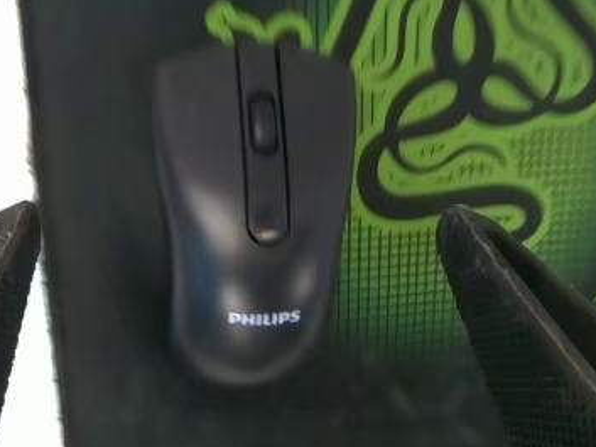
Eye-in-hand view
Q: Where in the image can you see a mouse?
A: <254, 210>
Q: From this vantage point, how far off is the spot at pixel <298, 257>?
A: 15.4 centimetres
